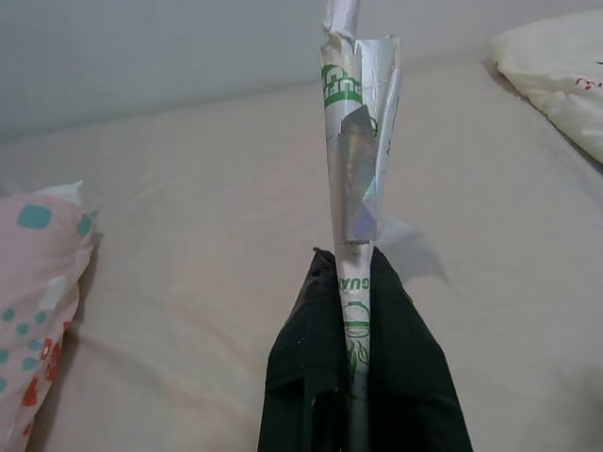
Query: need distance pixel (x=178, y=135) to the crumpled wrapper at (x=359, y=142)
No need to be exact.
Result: roughly 78 centimetres
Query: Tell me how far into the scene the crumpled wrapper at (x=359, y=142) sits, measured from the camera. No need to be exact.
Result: roughly 8 centimetres
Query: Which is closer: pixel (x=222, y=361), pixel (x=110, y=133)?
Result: pixel (x=222, y=361)
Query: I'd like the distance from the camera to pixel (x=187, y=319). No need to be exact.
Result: roughly 47 centimetres
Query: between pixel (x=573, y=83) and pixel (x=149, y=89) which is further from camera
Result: pixel (x=149, y=89)
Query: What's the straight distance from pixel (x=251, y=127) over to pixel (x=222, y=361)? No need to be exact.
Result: roughly 49 centimetres
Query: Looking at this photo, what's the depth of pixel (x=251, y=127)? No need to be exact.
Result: roughly 78 centimetres
